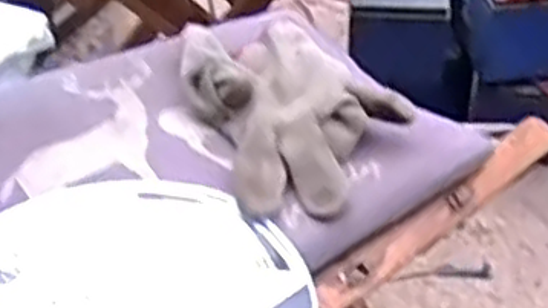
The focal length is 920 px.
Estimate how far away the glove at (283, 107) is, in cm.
58.2
